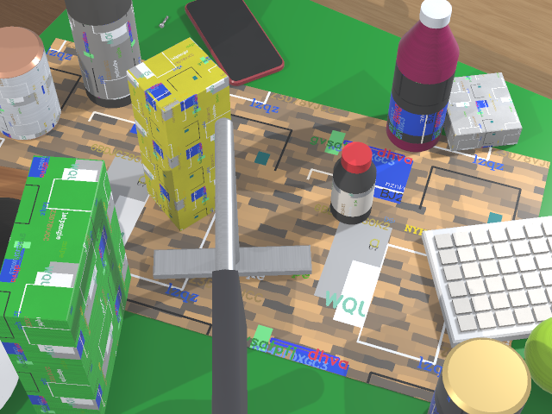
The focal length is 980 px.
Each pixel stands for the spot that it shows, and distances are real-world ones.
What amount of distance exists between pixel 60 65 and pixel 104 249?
0.378 m

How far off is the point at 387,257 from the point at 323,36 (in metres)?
0.321

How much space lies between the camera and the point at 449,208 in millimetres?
1045

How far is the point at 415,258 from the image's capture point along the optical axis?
39.74 inches

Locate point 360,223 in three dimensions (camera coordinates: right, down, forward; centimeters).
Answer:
(8.9, 1.8, 103.4)

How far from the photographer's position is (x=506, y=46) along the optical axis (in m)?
1.445

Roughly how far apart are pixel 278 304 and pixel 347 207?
12.3 cm

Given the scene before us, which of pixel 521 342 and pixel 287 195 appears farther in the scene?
pixel 287 195

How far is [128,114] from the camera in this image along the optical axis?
3.669 ft

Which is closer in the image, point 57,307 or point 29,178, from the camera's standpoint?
point 57,307

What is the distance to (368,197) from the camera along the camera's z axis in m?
1.001

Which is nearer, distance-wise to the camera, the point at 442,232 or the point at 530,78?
the point at 442,232

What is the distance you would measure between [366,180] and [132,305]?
0.264 metres

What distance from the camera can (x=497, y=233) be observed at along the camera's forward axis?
3.304ft

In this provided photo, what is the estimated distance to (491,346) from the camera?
2.725 ft

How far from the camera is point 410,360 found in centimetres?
94.4

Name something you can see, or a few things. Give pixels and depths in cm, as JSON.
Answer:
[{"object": "bottle", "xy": [423, 79], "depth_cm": 99.2}, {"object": "box", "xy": [179, 128], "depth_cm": 90.0}, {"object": "can", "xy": [26, 86], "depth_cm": 102.6}]

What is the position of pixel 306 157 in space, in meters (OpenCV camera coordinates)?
(0.034, -0.055, 1.084)
